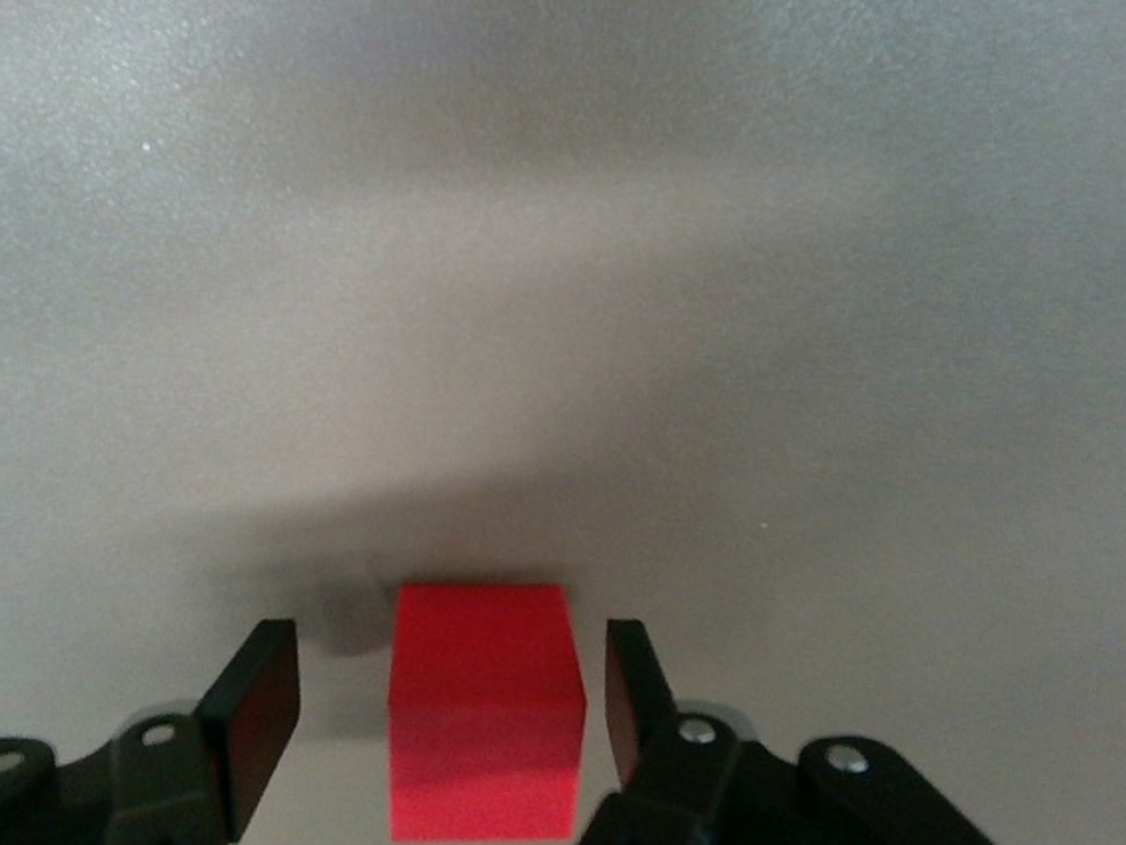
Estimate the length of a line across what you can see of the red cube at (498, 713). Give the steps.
True size ~ 3.4 cm
Endpoints: (390, 713), (583, 713)
Size in the image = 583 - 390 = 193 px
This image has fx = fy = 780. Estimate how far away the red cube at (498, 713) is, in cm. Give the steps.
Distance = focal length * true size / size in the image = 780 * 3.4 / 193 = 13.7 cm
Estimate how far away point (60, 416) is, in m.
0.145
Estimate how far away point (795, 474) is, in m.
0.156
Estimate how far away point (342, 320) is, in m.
0.140
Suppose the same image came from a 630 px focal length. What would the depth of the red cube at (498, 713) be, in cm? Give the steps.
Distance = focal length * true size / size in the image = 630 * 3.4 / 193 = 11.1 cm
